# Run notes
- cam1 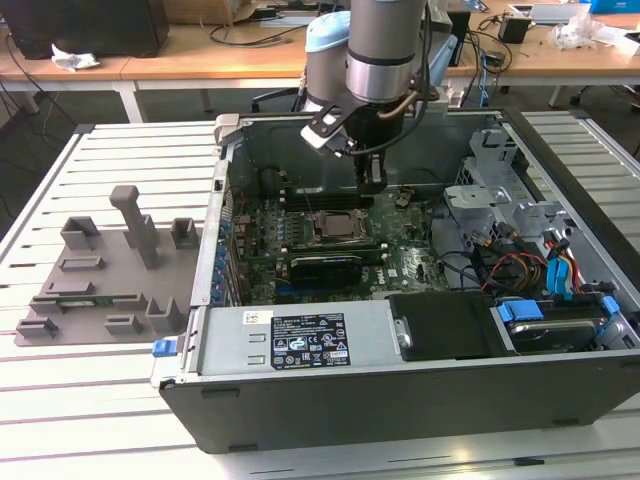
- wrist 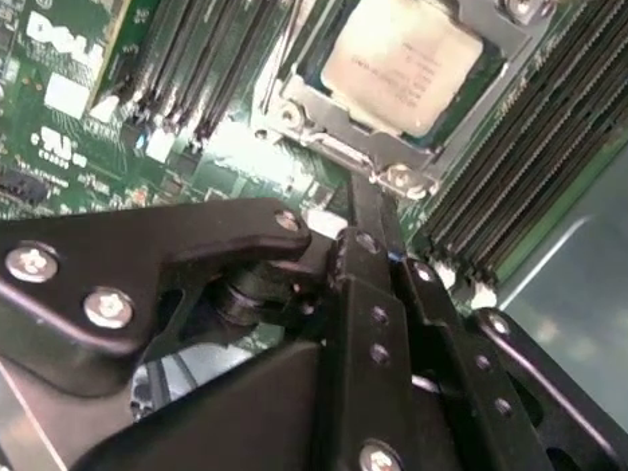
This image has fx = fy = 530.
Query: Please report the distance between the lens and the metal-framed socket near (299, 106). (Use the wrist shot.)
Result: ~18.6 cm
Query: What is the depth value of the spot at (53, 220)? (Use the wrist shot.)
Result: ~8.2 cm
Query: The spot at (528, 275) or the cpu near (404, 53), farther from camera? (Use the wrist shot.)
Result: the spot at (528, 275)
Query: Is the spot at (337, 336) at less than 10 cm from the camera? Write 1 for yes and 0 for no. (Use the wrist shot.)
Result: 1
